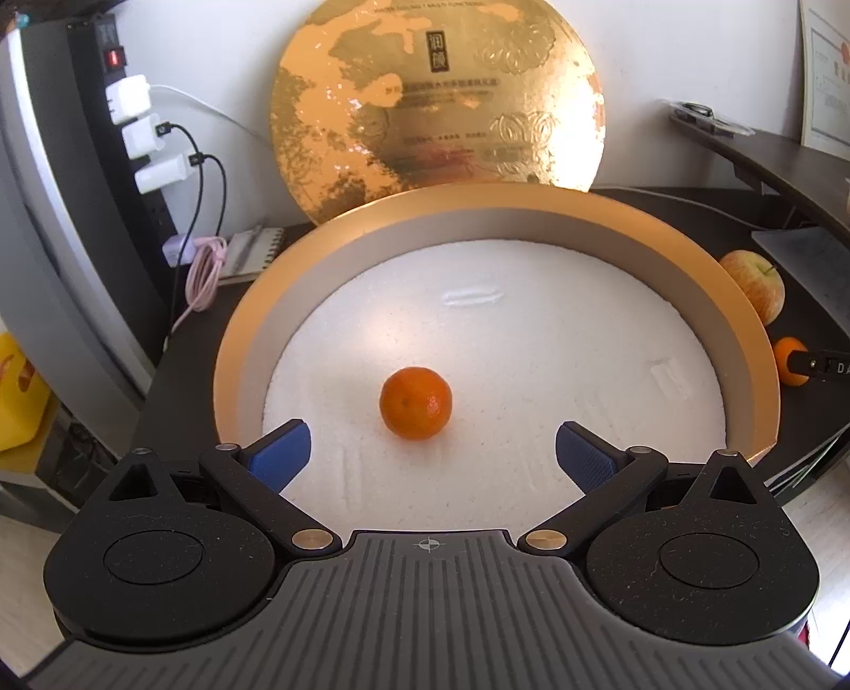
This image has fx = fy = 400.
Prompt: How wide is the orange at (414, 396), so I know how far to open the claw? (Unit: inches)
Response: 1.7 inches

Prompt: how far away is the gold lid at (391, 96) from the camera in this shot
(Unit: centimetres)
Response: 34.2 centimetres

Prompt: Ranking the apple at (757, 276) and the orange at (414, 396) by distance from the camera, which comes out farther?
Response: The apple

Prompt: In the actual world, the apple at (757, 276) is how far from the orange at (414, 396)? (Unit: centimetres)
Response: 30.9 centimetres

